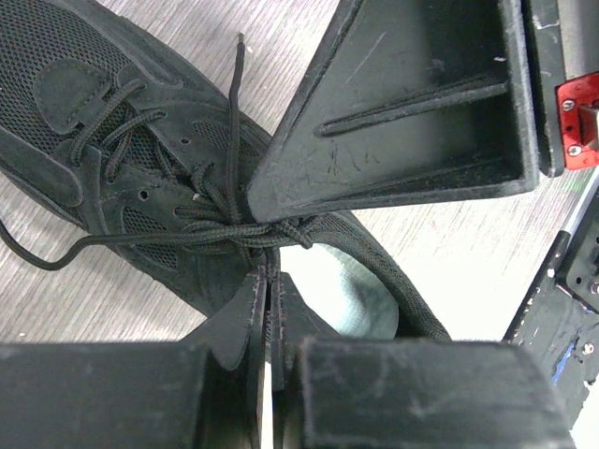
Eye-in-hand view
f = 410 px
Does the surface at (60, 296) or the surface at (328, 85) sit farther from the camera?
the surface at (60, 296)
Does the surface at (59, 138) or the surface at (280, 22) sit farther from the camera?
the surface at (280, 22)
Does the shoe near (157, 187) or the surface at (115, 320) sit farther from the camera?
the surface at (115, 320)
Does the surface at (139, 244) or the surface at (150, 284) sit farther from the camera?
the surface at (150, 284)
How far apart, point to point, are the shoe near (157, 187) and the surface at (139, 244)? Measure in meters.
approximately 0.026 m
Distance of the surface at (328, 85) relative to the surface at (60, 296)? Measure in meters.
approximately 0.191 m
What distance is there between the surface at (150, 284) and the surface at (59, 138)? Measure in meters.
approximately 0.103 m
